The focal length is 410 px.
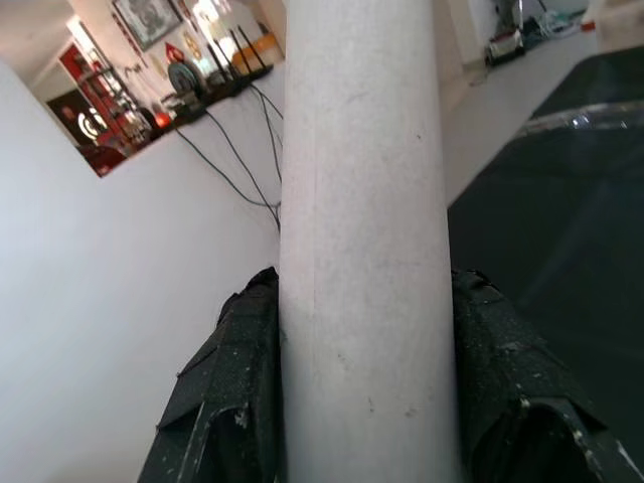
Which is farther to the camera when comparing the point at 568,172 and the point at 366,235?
the point at 568,172

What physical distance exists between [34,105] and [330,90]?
102.1 centimetres

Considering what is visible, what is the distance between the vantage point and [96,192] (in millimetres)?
920

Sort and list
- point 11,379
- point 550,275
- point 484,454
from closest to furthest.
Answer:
point 484,454
point 550,275
point 11,379

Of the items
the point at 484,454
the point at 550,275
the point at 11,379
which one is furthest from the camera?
the point at 11,379

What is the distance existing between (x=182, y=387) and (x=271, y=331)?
0.69 inches

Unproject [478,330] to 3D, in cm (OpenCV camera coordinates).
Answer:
(2.7, 1.6, 7.0)

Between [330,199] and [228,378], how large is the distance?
0.112ft

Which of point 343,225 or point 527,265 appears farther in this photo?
point 527,265

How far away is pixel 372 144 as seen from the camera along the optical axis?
72mm

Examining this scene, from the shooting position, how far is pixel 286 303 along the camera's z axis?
77 millimetres

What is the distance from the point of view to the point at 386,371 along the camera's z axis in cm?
6.7

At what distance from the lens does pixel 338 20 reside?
76mm

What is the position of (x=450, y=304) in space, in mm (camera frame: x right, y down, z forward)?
(24, 13, 77)

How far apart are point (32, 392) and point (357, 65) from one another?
1.020 metres

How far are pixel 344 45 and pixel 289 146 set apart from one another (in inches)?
0.84

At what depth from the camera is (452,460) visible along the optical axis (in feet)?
0.232

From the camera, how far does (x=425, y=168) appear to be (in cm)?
7.6

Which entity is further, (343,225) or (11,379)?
(11,379)

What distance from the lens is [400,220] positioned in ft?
0.237

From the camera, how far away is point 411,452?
0.222ft

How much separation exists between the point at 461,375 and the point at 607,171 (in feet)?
1.756

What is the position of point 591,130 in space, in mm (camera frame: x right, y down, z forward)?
(390, -157, 590)
